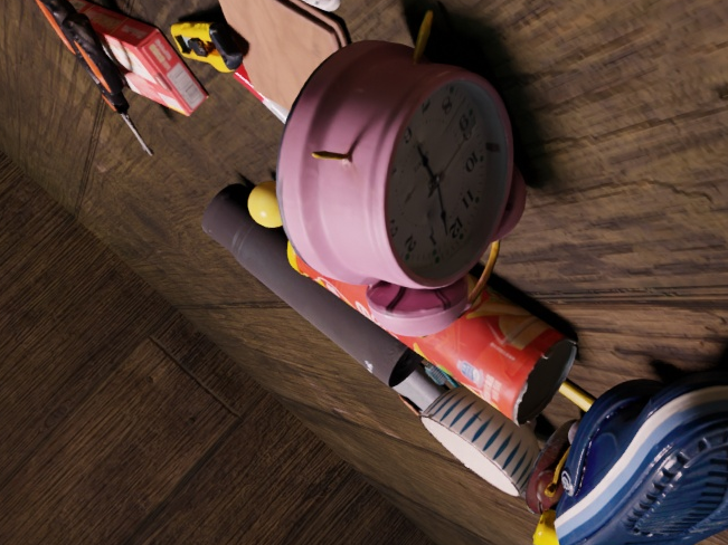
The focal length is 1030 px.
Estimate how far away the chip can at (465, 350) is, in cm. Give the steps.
Opposite edges: (292, 255), (536, 417)
Real size across the line of sight ≈ 20.8 cm
Size in the image = √((536 − 292)² + (417 − 255)²) = 293 px
Depth = focal length × real size ÷ size in the image = 1030 × 20.8 ÷ 293 = 73.1 cm
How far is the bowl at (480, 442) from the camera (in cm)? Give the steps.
Opposite edges: (421, 410), (529, 476)
Real size across the line of sight ≈ 11.6 cm
Size in the image = √((529 − 421)² + (476 − 410)²) = 127 px
Depth = focal length × real size ÷ size in the image = 1030 × 11.6 ÷ 127 = 94.1 cm
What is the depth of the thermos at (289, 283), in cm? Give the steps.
Opposite edges: (213, 197), (398, 385)
Real size across the line of sight ≈ 24.8 cm
Size in the image = √((398 − 213)² + (385 − 197)²) = 264 px
Depth = focal length × real size ÷ size in the image = 1030 × 24.8 ÷ 264 = 96.8 cm
